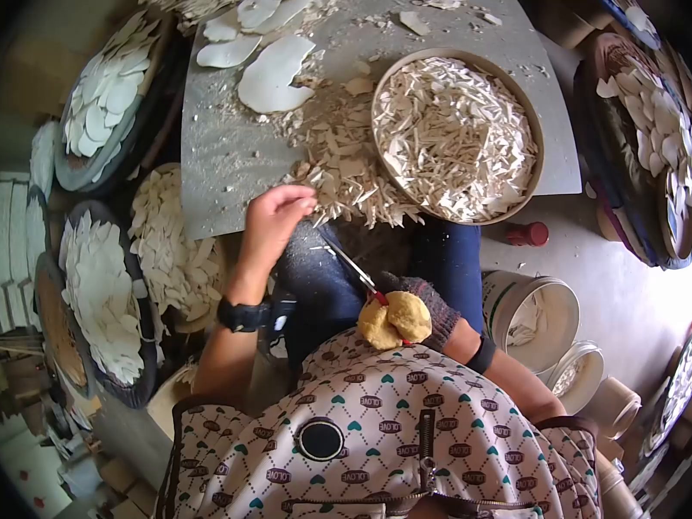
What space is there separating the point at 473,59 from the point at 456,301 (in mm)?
434

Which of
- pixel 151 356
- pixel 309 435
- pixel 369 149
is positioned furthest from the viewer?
pixel 151 356

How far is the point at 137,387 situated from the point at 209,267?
760 mm

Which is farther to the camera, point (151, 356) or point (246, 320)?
point (151, 356)

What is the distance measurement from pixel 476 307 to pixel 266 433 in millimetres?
405

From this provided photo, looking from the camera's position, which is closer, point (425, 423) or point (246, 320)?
point (425, 423)

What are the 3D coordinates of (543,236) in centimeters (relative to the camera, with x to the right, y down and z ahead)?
(64.8, -7.3, 70.4)

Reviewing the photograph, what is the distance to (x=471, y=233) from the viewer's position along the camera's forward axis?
44.6cm

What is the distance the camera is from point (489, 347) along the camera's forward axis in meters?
0.30

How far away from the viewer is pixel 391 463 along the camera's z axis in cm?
15.7

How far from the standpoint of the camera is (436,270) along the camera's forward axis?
1.490 ft

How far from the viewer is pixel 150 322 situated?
77.5cm

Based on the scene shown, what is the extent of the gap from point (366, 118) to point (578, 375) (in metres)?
1.05

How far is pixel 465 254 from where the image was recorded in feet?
1.43

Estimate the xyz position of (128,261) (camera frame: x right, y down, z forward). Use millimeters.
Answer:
(-796, 12, 737)

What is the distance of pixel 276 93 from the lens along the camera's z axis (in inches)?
15.65

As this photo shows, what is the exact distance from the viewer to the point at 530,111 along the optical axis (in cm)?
33.8

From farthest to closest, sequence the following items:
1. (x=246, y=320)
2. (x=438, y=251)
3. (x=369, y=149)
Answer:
(x=438, y=251), (x=369, y=149), (x=246, y=320)

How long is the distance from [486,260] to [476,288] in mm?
546

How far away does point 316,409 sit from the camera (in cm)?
19.2

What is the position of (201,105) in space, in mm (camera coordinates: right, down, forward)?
(-298, -316, 424)

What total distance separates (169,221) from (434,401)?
87.0cm
